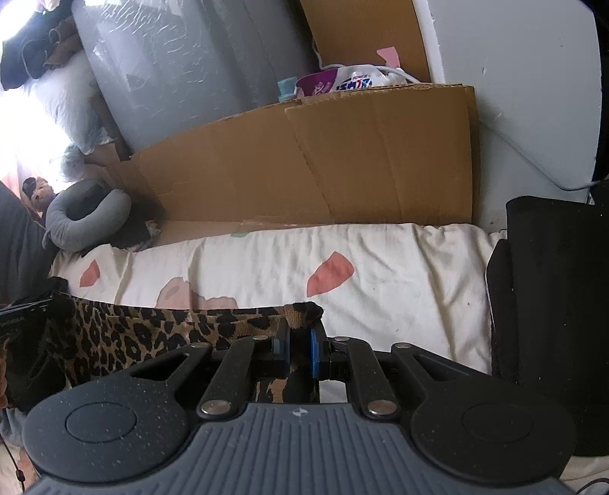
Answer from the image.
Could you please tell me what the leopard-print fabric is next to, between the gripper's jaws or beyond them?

The leopard-print fabric is at the gripper's jaws, over the pale patterned sheet.

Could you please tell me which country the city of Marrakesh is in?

Marrakesh is in Morocco.

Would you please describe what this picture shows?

The picture shows a gripper holding a piece of leopard-print fabric over a pale sheet with reddish and pinkish shapes, with cardboard, a grey neck pillow and other household items around it.

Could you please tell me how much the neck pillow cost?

I'm afraid the photo can't tell me what the neck pillow cost.

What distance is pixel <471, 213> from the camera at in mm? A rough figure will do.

339 mm.

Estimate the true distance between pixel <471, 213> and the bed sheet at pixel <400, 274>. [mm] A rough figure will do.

Roughly 141 mm in a straight line.

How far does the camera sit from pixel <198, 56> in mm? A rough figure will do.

393 mm, roughly.

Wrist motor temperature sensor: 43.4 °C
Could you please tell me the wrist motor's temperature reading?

The wrist motor's temperature reading is 43.4 °C.

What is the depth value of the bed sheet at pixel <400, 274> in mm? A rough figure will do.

Around 331 mm.

